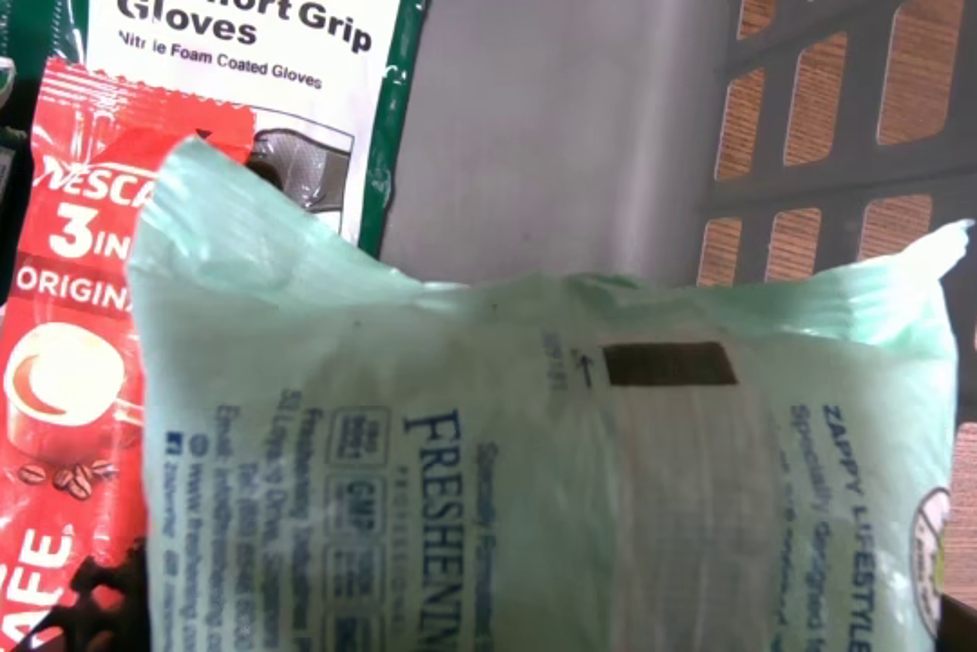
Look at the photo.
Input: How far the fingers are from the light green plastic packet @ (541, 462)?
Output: My estimate: 1.7 in.
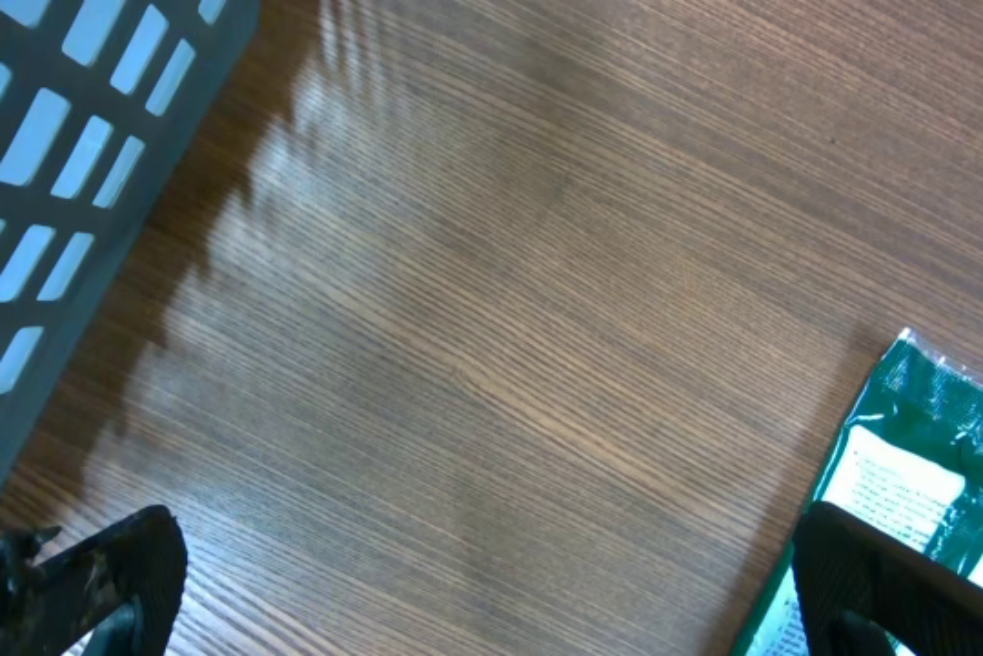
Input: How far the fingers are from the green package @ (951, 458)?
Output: My estimate: 10.0 in.
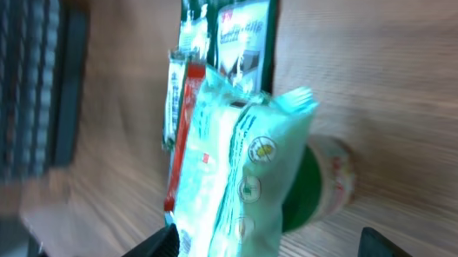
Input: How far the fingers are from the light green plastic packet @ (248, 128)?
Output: My estimate: 1.9 in.
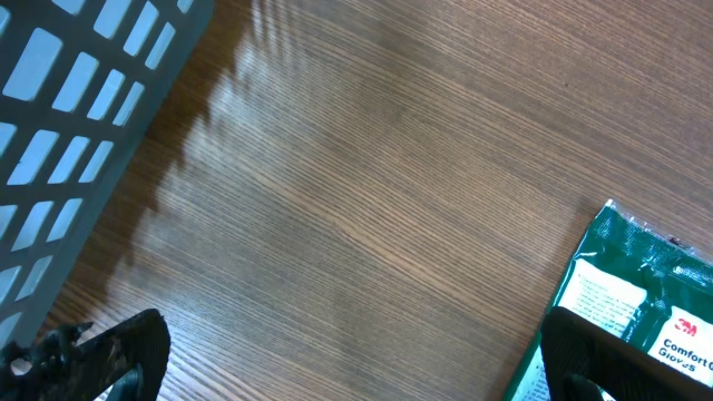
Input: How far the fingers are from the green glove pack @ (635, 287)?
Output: My estimate: 9.7 in.
